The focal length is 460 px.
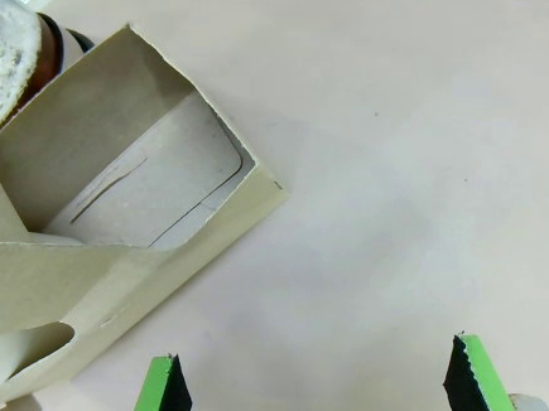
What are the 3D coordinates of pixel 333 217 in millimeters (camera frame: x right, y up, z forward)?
(31, -6, 239)

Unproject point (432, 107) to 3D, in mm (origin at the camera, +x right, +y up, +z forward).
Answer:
(86, 55, 237)

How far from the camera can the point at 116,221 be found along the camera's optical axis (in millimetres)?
261

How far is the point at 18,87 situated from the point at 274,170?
14.1cm

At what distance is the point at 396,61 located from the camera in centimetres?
24.5

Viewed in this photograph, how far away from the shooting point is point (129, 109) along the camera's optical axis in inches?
9.09

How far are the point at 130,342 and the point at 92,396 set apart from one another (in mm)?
47

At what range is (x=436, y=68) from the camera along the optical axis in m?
0.240

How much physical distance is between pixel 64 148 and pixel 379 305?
18.3 centimetres

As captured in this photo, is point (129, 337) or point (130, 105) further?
point (129, 337)

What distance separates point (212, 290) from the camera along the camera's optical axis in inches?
9.67

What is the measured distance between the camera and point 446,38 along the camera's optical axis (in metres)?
0.241

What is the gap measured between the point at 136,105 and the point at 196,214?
69 millimetres

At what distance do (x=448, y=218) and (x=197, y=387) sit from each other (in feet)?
0.542

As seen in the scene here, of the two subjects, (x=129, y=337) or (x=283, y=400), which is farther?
(x=129, y=337)

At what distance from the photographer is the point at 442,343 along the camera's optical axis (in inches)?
8.61

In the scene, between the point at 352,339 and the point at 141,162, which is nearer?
the point at 352,339

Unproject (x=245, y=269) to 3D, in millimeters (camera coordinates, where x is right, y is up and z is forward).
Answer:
(-16, -34, 244)

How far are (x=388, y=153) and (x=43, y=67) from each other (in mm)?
184

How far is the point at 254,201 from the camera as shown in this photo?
208 millimetres

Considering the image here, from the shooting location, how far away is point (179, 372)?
0.416 ft
